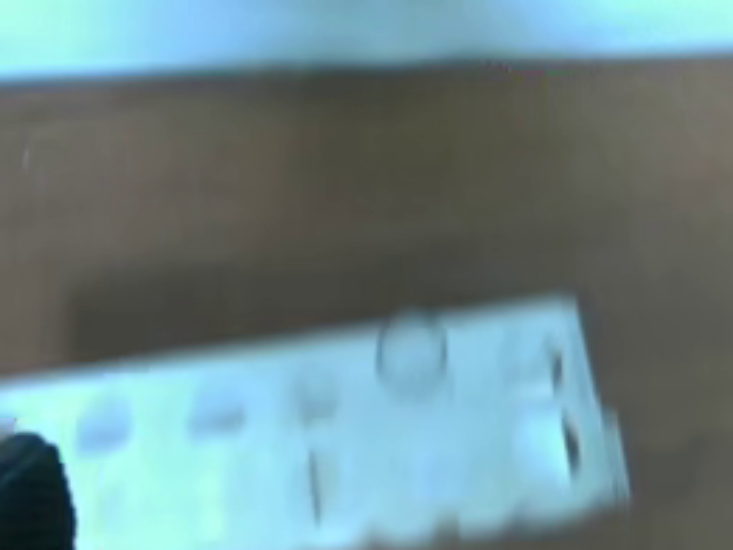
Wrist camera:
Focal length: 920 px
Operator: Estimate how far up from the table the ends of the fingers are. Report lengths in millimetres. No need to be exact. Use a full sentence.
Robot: To bring its tips level with the table, the hand must descend 233 mm.
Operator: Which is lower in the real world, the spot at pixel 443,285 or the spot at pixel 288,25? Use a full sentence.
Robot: Of the spot at pixel 443,285 and the spot at pixel 288,25, the spot at pixel 443,285 is lower.
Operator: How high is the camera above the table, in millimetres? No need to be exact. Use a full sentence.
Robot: The lens's height over the table is 336 mm.
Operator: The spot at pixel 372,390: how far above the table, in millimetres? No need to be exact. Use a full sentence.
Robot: Measured up from the table, the spot at pixel 372,390 is at 89 mm.
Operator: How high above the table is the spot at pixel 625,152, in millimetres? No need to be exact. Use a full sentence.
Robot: Relative to the table, the height of the spot at pixel 625,152 is 0 mm.
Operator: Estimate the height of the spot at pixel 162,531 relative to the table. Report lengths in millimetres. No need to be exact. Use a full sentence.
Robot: The spot at pixel 162,531 is 86 mm above the table.
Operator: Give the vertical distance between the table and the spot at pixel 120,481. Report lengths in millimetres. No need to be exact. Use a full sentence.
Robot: Measured up from the table, the spot at pixel 120,481 is at 88 mm.
